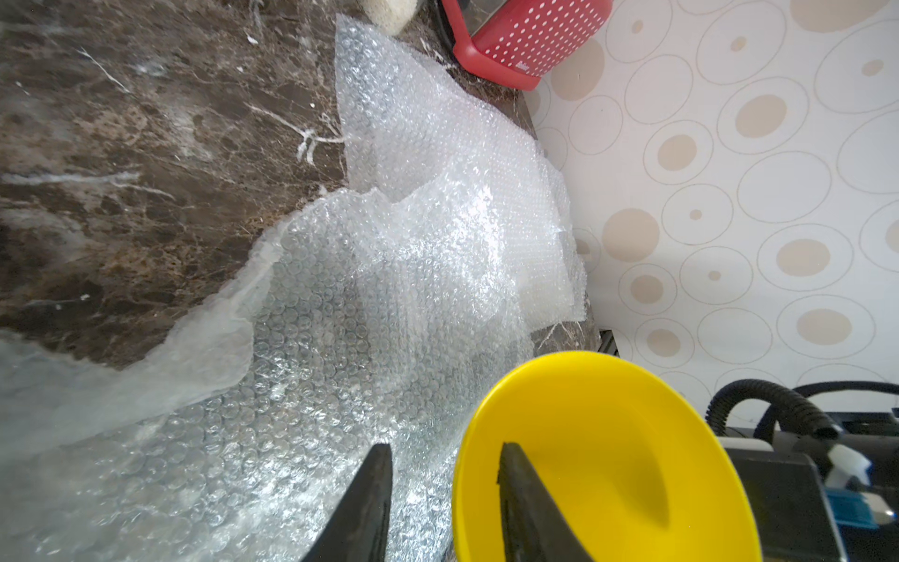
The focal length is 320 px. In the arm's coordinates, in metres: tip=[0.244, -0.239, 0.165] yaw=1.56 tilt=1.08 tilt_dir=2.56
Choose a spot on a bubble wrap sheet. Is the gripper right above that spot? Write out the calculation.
Bubble wrap sheet: at (391, 305)
Where the gripper would land: (269, 435)
Error right in the picture ~ 0.083 m
Error up in the picture ~ 0.095 m
Picture right, in the arm's axes = (cos(yaw), sin(yaw)) = (cos(1.56), sin(1.56)) = (0.011, 1.000)
Picture up, in the arm's axes = (-sin(yaw), cos(yaw)) = (-1.000, 0.011)
Move = error right * picture right + error up * picture up = 0.083 * (0.011, 1.000) + 0.095 * (-1.000, 0.011) = (-0.094, 0.084) m
New position = tip + move = (0.244, -0.239) + (-0.094, 0.084) = (0.150, -0.155) m
Distance to move = sqrt((-0.094)**2 + 0.084**2) = 0.126 m
Lined up (within 0.02 m)? 0.126 >= 0.02, so no
